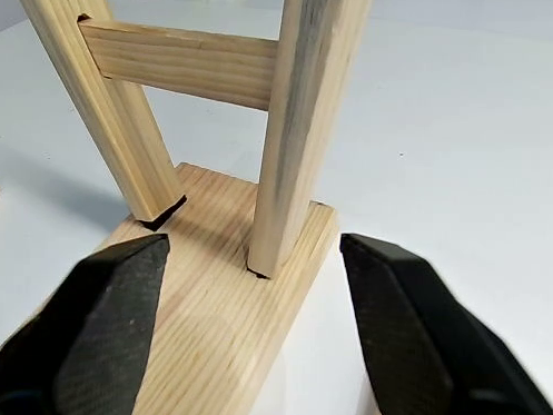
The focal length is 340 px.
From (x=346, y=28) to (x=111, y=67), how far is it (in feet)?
0.41

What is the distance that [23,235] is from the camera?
0.885 feet

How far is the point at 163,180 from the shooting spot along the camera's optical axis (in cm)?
22.6

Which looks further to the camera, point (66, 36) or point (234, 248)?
point (234, 248)

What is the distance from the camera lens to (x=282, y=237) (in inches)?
6.63

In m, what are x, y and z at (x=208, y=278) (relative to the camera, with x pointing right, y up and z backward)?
(-0.040, -0.042, -0.197)

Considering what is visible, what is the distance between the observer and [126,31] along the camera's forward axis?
15.6 cm

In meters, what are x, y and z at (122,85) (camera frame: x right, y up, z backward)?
(-0.086, 0.069, -0.191)

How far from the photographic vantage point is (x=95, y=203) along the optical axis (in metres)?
0.29

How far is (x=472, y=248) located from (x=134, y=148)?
21.8 cm

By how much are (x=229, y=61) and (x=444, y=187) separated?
187 mm

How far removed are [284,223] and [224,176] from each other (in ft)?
0.36

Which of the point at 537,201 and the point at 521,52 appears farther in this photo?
the point at 521,52

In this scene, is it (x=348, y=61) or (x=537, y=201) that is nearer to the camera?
(x=348, y=61)

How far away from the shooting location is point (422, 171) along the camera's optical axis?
0.27 metres

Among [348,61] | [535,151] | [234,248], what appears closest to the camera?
[348,61]

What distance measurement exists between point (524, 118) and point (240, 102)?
0.27 meters

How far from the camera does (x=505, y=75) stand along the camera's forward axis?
1.113 ft

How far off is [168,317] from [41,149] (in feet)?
0.92

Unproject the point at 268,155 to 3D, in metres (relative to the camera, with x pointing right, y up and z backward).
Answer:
(-0.003, 0.022, -0.143)

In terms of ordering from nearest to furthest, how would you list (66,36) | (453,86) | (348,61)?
(348,61) → (66,36) → (453,86)

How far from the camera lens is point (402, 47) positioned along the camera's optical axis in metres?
0.40

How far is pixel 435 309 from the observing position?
0.206 feet
